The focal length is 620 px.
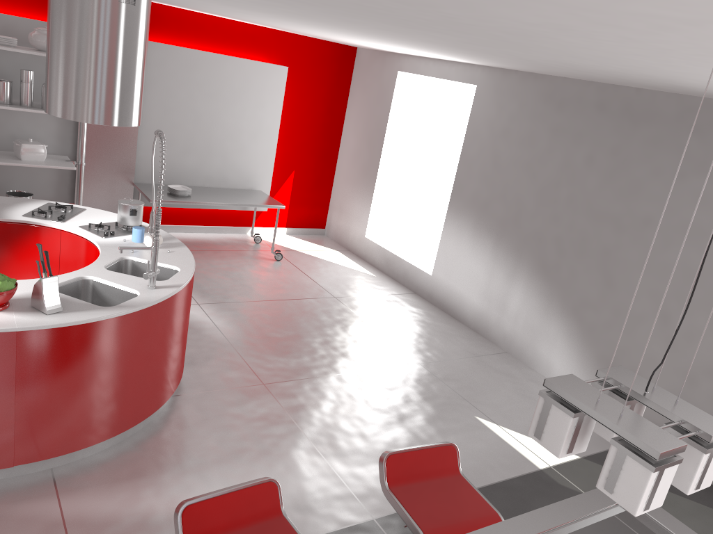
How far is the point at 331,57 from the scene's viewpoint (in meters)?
8.00

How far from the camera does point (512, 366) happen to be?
574 centimetres

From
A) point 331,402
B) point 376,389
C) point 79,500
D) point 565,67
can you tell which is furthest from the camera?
point 376,389

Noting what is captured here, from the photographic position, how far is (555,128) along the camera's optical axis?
553 centimetres

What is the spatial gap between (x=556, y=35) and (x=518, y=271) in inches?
145

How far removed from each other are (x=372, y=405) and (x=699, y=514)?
228 centimetres

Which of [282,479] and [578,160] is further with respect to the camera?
[578,160]

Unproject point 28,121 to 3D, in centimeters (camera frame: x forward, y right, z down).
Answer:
(618, -328, -146)

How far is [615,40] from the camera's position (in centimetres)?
227

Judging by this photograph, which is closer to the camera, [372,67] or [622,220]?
[622,220]

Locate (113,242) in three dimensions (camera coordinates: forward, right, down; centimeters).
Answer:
(432, -170, -17)

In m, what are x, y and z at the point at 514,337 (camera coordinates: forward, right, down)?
(5.96, 1.53, 0.68)

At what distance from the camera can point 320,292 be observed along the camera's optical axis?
262 inches

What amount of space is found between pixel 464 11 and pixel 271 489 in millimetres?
1904

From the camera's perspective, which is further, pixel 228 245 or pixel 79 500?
pixel 228 245

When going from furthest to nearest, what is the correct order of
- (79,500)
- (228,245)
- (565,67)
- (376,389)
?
(228,245)
(376,389)
(565,67)
(79,500)

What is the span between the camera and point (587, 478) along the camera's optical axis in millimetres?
4219

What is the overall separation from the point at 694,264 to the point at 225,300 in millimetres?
4030

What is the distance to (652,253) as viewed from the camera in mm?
4794

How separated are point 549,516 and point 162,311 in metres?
2.40

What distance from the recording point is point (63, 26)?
398 cm

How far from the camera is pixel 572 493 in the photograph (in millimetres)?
4017

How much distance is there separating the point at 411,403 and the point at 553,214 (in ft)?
7.20
